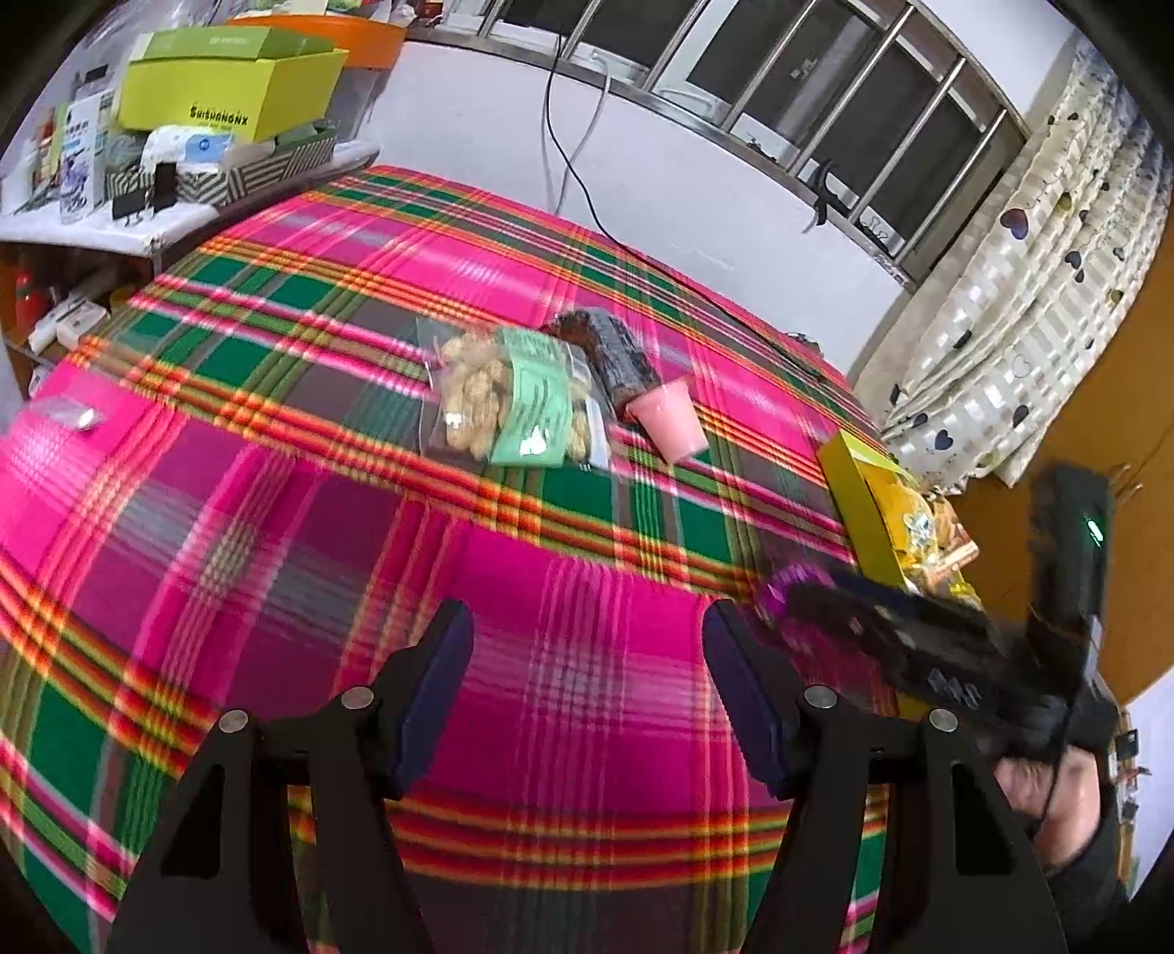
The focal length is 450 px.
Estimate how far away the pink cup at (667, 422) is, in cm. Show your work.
Real size ≈ 4.2 cm
Edge pixels: (652, 389), (684, 457)
Size in the image = √((684 − 652)² + (457 − 389)²) = 75 px
Depth = focal length × real size / size in the image = 450 × 4.2 / 75 = 25.2 cm
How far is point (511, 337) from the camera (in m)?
0.215
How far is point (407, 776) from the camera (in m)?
0.063
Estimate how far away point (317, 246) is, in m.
0.258
